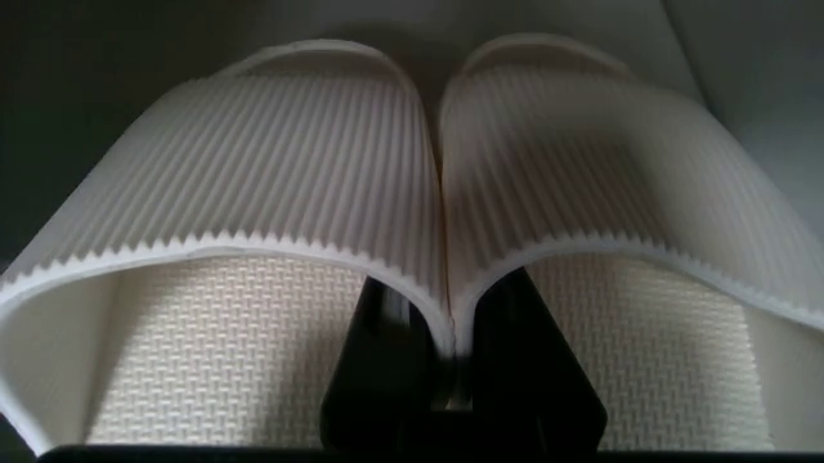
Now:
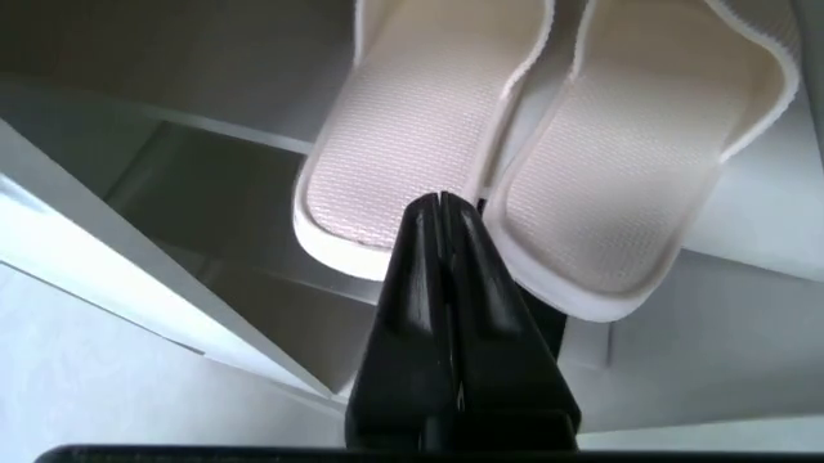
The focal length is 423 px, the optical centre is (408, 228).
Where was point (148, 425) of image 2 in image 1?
out of view
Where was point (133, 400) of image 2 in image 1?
out of view
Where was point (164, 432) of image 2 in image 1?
out of view
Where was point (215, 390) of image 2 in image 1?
out of view
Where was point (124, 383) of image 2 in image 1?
out of view
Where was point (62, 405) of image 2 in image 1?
out of view
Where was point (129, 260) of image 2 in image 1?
out of view
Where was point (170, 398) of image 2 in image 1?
out of view
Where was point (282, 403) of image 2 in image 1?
out of view
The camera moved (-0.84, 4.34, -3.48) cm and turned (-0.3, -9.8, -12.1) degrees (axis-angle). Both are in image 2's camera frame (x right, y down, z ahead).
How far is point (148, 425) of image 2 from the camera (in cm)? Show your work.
Match in image 1: out of view, so can't triangulate
Depth: about 73.0 cm
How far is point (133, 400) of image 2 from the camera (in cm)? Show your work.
Match in image 1: out of view, so can't triangulate
Depth: about 74.7 cm
